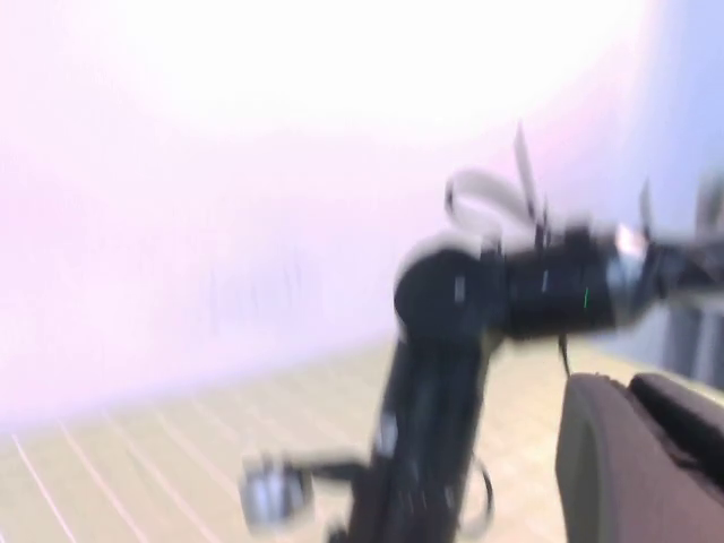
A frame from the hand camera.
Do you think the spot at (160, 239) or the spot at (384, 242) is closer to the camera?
The spot at (160, 239).
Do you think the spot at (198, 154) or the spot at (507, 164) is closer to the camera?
The spot at (198, 154).
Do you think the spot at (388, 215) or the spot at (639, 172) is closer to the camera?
The spot at (388, 215).
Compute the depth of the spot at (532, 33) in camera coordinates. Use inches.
Approx. 42.1 inches.
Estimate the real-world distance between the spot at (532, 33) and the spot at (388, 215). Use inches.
Approx. 14.5 inches.
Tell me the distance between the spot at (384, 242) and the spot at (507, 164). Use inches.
Approx. 10.3 inches.
